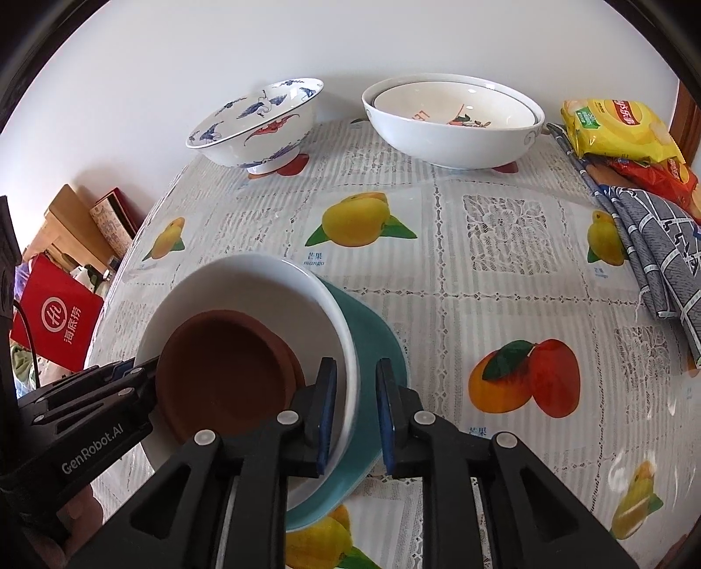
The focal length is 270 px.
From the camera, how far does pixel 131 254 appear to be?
28.8cm

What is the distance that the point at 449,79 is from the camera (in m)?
0.254

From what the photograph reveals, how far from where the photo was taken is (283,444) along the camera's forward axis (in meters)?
0.066

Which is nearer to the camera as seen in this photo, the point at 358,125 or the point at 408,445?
the point at 408,445

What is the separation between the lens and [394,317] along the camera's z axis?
17.8 cm

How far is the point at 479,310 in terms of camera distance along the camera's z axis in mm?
169

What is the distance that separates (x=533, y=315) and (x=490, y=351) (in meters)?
0.044

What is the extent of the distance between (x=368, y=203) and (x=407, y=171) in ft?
0.227

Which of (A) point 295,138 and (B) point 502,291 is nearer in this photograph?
(B) point 502,291

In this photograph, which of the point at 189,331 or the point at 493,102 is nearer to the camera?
the point at 189,331

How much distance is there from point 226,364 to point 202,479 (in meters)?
0.077

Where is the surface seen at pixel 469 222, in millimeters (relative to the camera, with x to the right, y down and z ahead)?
(93, -63, 202)

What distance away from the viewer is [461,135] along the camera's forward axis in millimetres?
172

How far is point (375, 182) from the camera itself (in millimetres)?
247

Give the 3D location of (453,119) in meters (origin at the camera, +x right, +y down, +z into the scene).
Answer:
(0.125, -0.230, 0.275)

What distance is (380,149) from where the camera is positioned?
28.0cm

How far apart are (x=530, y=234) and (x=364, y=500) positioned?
233 mm
